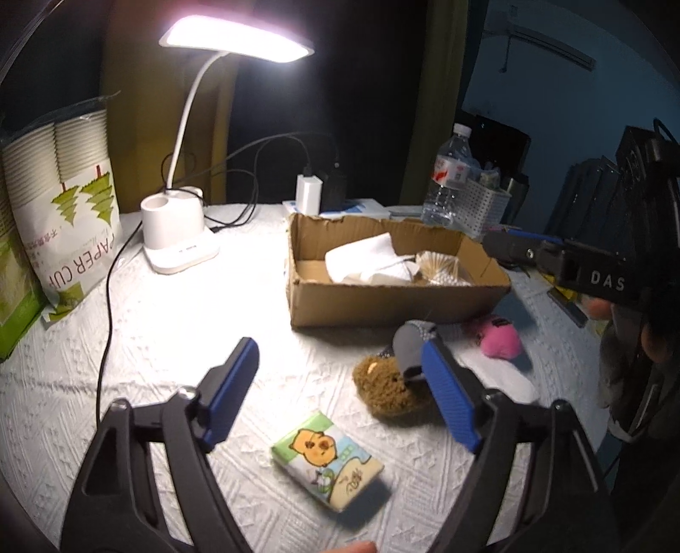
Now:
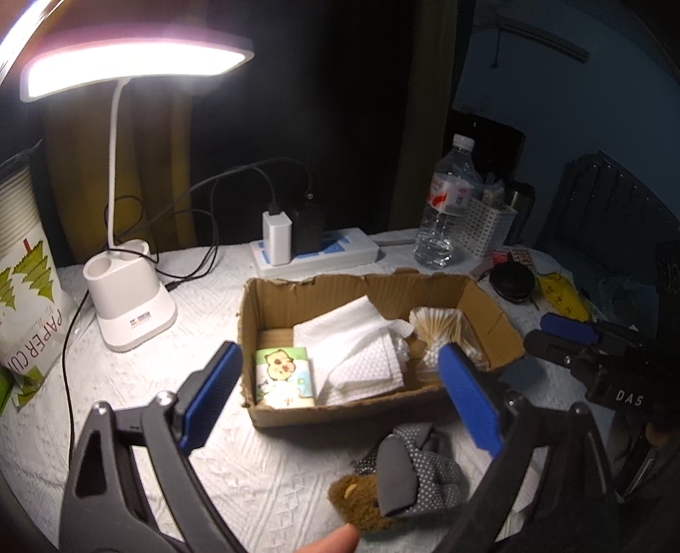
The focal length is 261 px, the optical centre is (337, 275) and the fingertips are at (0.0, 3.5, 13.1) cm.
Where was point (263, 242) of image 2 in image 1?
[296, 200]
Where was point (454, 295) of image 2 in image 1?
[452, 246]
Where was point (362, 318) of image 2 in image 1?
[380, 249]
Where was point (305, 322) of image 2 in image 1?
[336, 248]
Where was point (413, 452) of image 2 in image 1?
[423, 333]
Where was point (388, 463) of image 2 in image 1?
[404, 338]
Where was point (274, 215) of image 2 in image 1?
[307, 177]
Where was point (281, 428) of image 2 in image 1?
[313, 328]
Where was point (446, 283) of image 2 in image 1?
[445, 235]
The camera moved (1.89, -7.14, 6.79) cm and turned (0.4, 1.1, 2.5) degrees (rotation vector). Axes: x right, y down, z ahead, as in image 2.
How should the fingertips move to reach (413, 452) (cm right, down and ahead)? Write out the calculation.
Same point in image 1: (423, 333)
Lens distortion: too large to triangulate
Depth: about 13.9 cm
Right of the camera: about 5.0 cm
Down from the camera: about 11.8 cm
From the fingertips = (right, down, depth) - fingertips = (5.0, 11.8, 13.9) - (0.0, 3.5, 13.1) = (5.0, 8.3, 0.8) cm
Would closing now pinch that exact spot? no
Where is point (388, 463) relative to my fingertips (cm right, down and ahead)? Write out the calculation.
Same point in image 1: (404, 338)
Lens distortion: too large to triangulate
Depth: about 13.4 cm
Right of the camera: about 3.3 cm
Down from the camera: about 12.1 cm
From the fingertips = (right, down, depth) - fingertips = (3.3, 12.1, 13.4) - (0.0, 3.5, 13.1) = (3.3, 8.6, 0.3) cm
Would closing now pinch that exact spot? no
